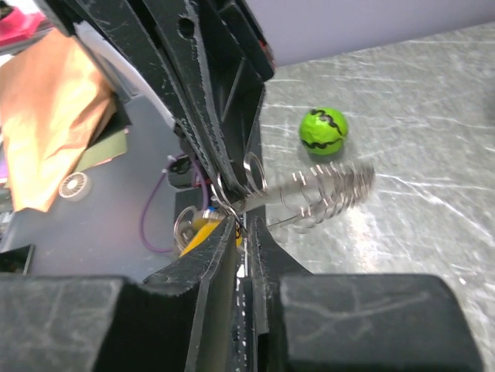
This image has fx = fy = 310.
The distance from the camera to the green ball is 0.488 m.
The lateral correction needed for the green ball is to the right.
